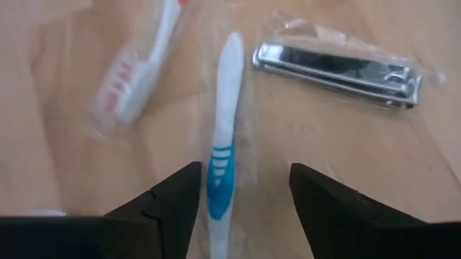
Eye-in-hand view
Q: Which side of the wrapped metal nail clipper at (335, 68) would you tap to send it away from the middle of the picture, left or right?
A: left
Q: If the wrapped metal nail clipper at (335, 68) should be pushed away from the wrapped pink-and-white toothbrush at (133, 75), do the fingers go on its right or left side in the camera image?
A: left
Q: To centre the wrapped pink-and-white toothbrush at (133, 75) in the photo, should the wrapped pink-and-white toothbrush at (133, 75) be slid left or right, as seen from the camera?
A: right
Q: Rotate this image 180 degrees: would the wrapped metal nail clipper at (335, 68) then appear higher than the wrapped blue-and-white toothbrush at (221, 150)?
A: no
